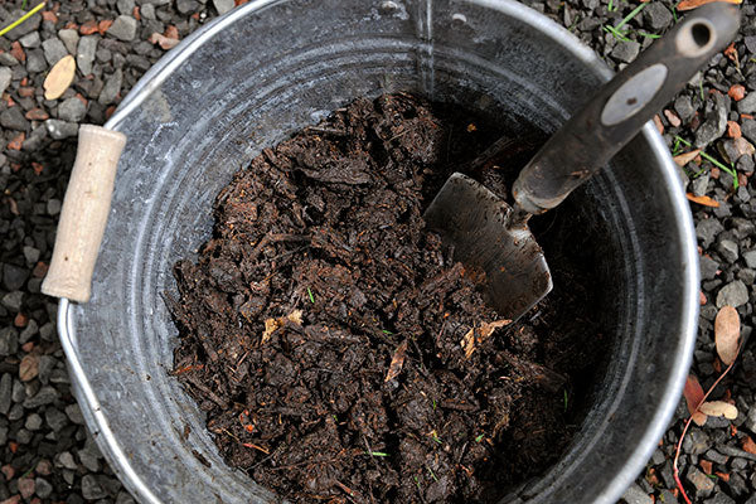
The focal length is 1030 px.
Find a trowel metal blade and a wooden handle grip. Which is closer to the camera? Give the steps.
Trowel metal blade: at (490, 245), depth: about 58.4 cm
Wooden handle grip: at (85, 213), depth: about 50.9 cm
Compare the depths: 50.9 < 58.4
Closer: wooden handle grip
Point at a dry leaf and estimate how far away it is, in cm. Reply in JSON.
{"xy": [727, 334], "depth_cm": 66.0}
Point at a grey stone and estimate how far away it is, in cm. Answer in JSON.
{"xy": [713, 122], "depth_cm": 67.9}
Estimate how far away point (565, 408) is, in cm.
57.2
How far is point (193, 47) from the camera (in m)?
0.514
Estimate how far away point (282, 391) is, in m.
0.574
